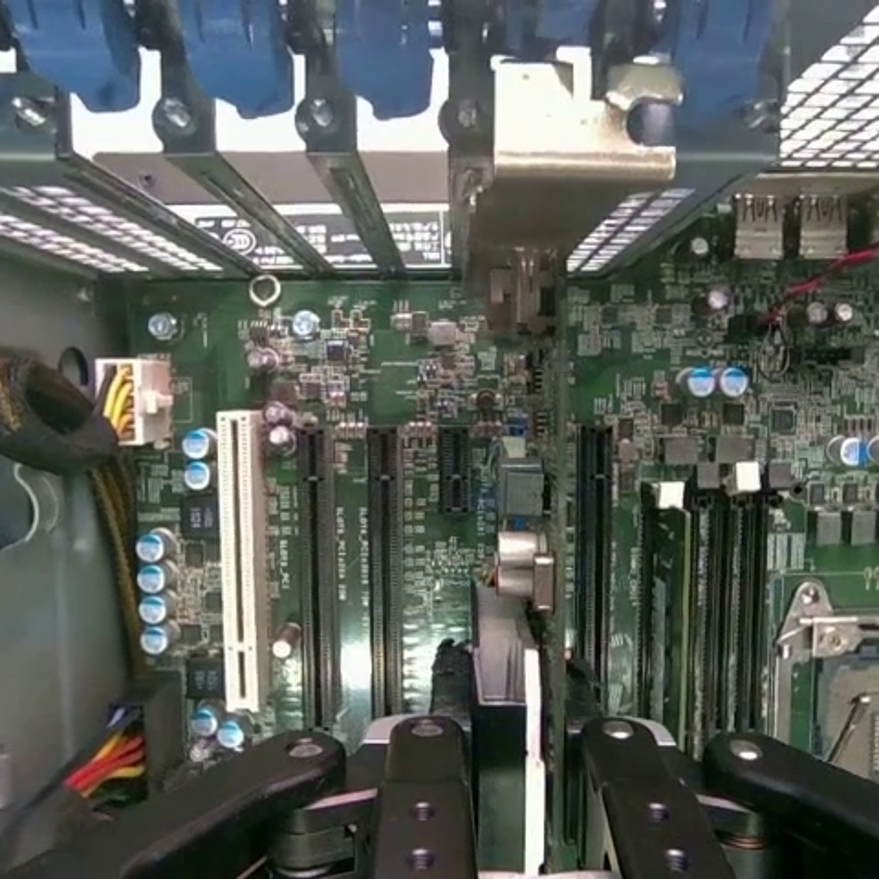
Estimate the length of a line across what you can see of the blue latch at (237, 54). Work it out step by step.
Physical size ≈ 1.2 cm
Opposite edges: (192, 64), (287, 45)
Size in the image = √((287 − 192)² + (64 − 45)²) = 97 px
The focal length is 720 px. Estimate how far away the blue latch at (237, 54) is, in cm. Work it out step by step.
Distance from the camera = focal length × physical size ÷ size in the image = 720 × 1.2 ÷ 97 = 8.9 cm
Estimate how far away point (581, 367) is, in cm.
21.3
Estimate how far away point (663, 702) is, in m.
0.22
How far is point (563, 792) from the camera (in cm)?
11.3
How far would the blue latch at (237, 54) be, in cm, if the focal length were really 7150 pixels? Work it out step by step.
Distance from the camera = focal length × physical size ÷ size in the image = 7150 × 1.2 ÷ 97 = 88.5 cm
